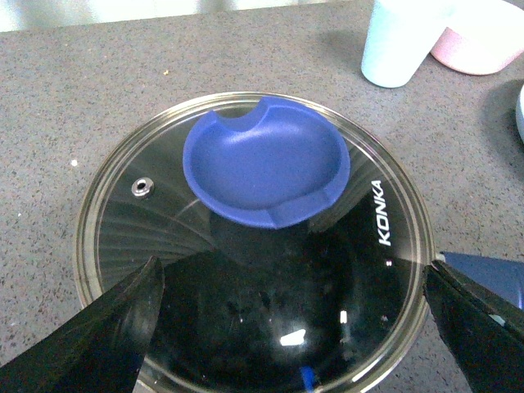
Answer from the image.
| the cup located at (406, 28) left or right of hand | right |
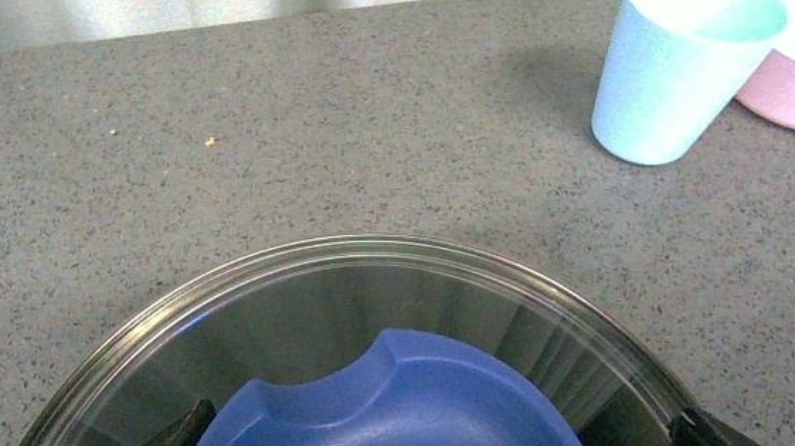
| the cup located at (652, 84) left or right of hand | right |
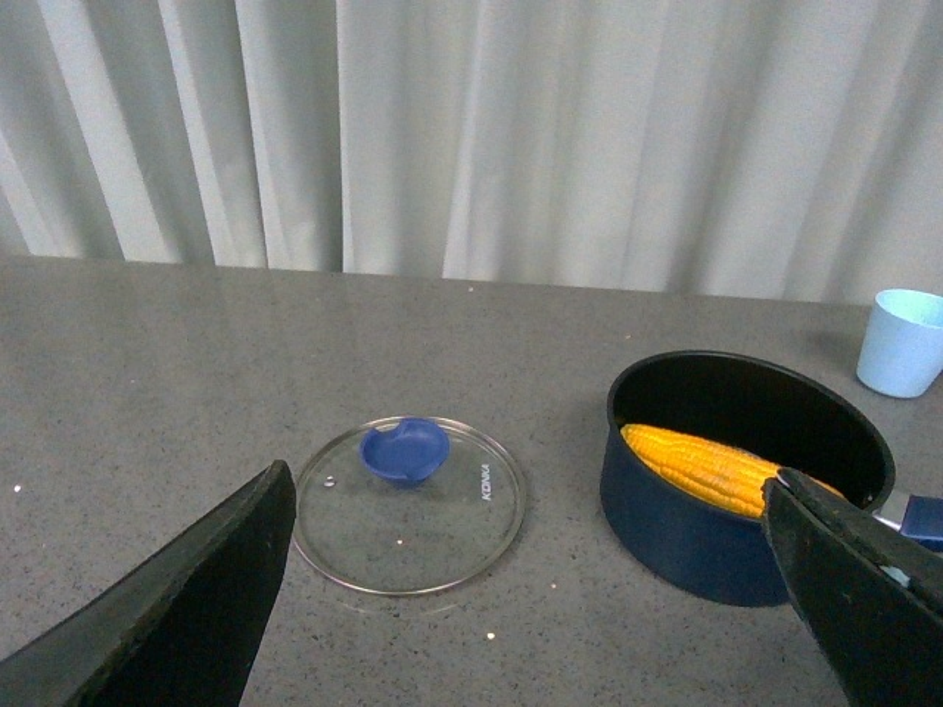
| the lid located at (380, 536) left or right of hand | left |
